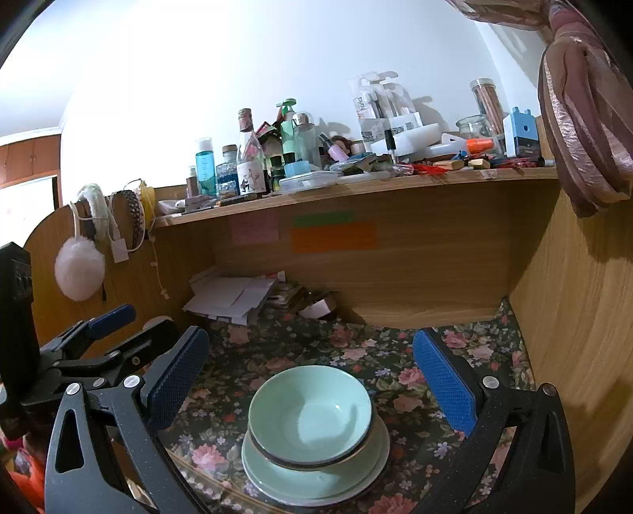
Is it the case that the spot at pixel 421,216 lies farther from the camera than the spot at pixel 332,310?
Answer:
Nope
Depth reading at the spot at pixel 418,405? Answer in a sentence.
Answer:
The camera sees the spot at pixel 418,405 at a depth of 12.5 inches.
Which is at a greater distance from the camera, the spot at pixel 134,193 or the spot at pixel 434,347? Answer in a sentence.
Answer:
Of the spot at pixel 134,193 and the spot at pixel 434,347, the camera is farther from the spot at pixel 134,193.
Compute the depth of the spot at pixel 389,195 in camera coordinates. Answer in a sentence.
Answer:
The distance between the lens and the spot at pixel 389,195 is 19.1 inches.
